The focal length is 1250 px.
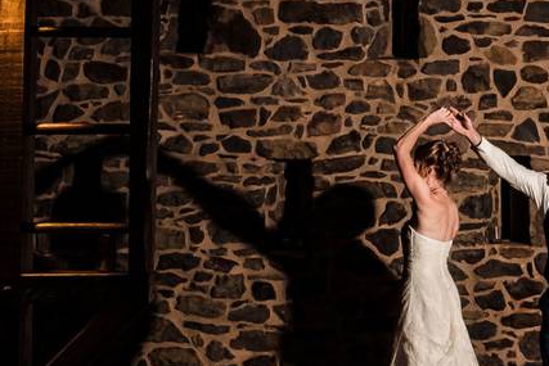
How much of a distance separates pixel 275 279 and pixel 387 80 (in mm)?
1518

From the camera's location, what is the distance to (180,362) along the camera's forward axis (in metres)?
8.40

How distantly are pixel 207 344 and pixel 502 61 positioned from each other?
107 inches

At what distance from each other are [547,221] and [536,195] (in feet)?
0.83

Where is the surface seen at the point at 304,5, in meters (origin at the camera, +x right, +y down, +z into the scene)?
(0.20, -1.18, 8.40)

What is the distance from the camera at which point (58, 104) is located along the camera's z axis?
8.50m

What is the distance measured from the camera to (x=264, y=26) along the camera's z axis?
8420 millimetres

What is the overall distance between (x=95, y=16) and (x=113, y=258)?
166cm

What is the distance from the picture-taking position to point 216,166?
841cm

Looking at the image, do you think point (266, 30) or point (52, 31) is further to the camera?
point (266, 30)

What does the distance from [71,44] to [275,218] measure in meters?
1.78

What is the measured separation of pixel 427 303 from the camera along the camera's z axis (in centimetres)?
582

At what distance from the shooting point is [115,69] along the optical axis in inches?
333

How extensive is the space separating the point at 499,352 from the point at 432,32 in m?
2.17

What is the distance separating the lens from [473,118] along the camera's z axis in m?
8.29

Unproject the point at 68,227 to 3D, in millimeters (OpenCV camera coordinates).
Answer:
(-726, 160, 4531)

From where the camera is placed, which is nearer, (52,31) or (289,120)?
(52,31)

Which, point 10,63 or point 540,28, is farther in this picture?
point 540,28

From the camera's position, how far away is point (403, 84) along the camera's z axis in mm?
8286

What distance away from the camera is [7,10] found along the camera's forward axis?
4.28 metres

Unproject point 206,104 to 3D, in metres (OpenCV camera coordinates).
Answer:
(-0.45, -0.52, 8.41)
